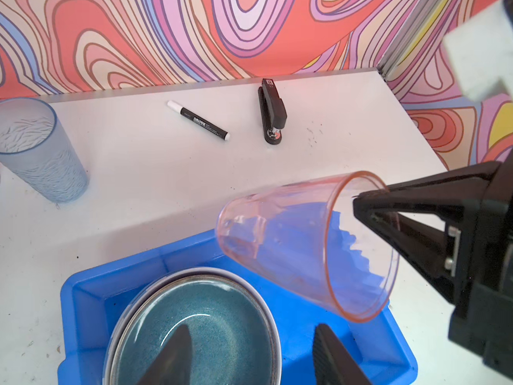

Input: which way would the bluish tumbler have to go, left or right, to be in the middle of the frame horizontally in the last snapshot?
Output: right
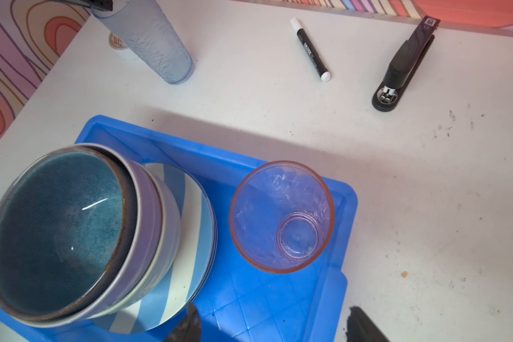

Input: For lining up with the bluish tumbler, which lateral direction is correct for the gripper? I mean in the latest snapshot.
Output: left
